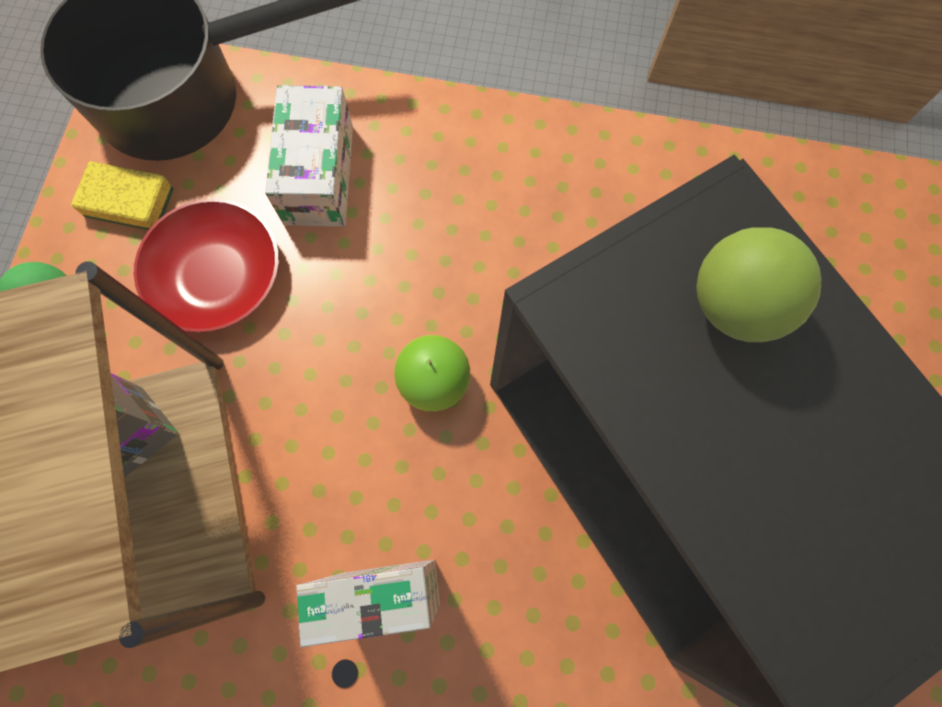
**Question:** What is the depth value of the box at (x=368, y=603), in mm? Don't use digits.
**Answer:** Four hundred forty-nine millimetres.

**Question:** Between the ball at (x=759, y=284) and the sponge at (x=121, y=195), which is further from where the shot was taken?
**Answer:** The sponge.

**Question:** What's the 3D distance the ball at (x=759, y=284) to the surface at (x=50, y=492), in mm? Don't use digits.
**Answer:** Four hundred thirty-seven millimetres.

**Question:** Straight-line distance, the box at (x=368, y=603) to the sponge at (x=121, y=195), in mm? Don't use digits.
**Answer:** Five hundred twenty-one millimetres.

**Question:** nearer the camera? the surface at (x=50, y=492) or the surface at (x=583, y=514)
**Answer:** The surface at (x=50, y=492).

